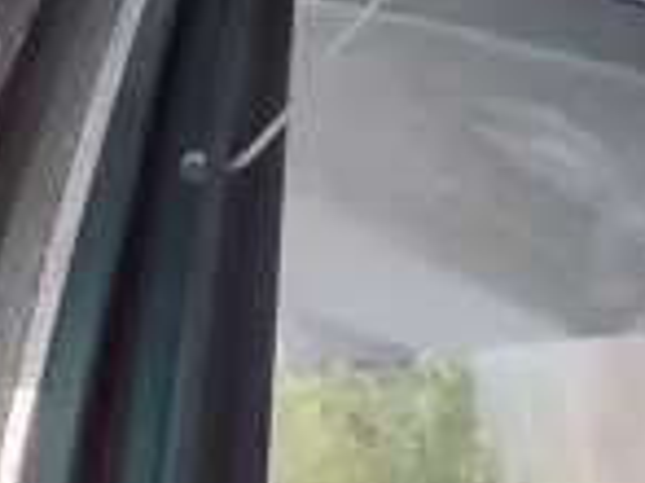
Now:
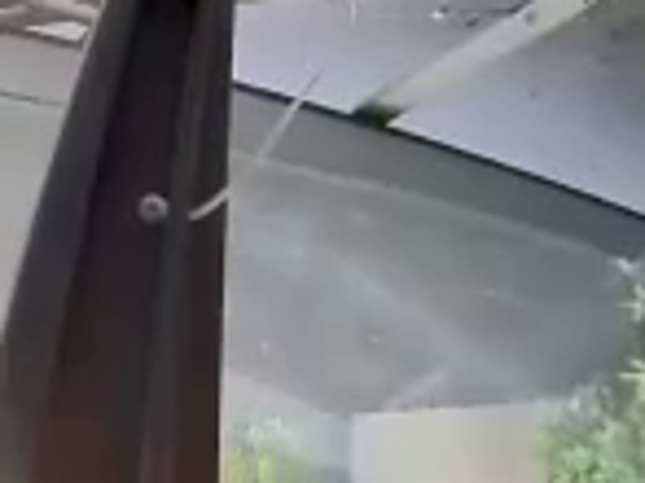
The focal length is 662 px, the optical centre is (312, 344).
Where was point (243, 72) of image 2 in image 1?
out of view
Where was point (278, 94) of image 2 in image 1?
out of view
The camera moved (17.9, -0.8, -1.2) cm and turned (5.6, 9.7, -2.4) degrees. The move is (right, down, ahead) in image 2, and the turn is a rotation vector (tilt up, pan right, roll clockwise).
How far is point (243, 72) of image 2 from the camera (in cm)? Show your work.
Match in image 1: out of view, so can't triangulate
Depth ~ 49.5 cm
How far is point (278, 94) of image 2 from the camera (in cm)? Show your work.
Match in image 1: out of view, so can't triangulate
Depth ~ 49.3 cm
